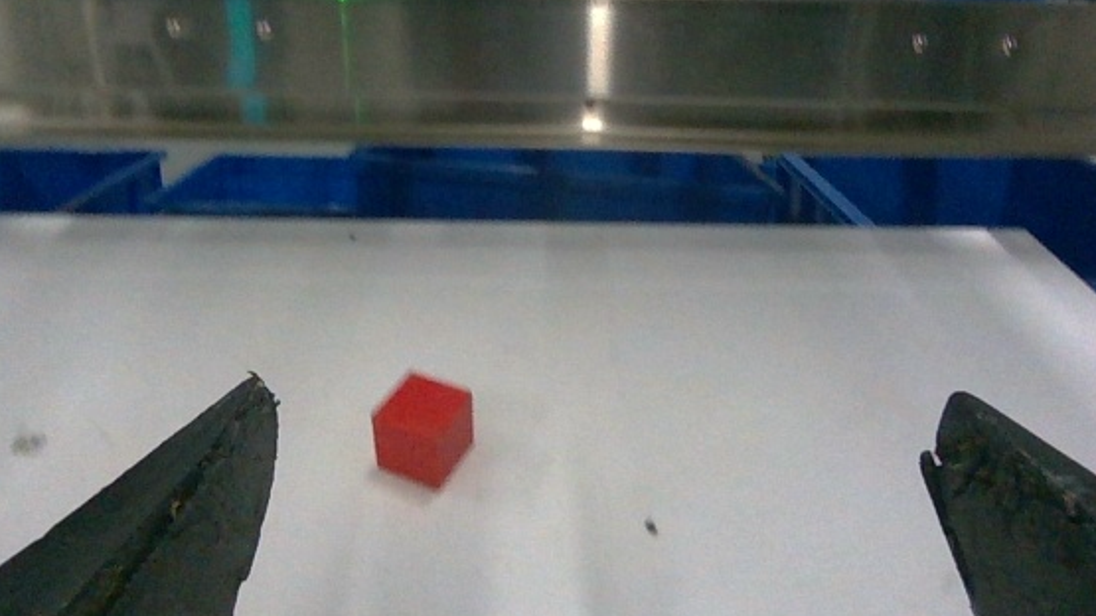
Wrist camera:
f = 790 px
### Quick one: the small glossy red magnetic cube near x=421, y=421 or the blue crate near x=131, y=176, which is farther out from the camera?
blue crate

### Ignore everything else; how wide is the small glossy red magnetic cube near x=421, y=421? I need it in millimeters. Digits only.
47

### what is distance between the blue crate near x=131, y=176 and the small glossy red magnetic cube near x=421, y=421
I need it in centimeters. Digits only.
124.6

